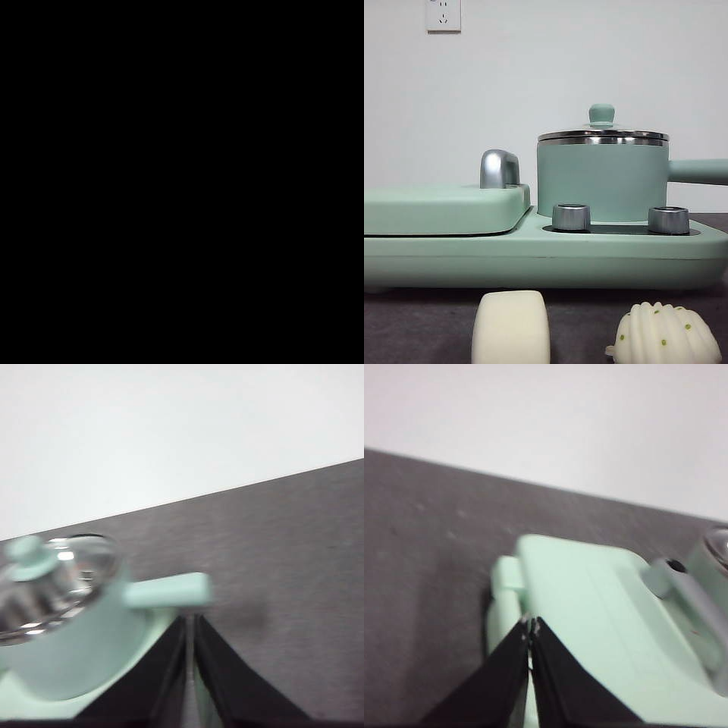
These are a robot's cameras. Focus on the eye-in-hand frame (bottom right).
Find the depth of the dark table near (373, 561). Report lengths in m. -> 0.392m or so.
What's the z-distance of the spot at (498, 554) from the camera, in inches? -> The depth is 19.1in.
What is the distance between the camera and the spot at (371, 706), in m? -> The depth is 0.263m.
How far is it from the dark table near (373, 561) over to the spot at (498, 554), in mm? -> I get 162mm.
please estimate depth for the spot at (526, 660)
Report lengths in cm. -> That's 10.5cm.
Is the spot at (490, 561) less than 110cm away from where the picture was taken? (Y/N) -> Y
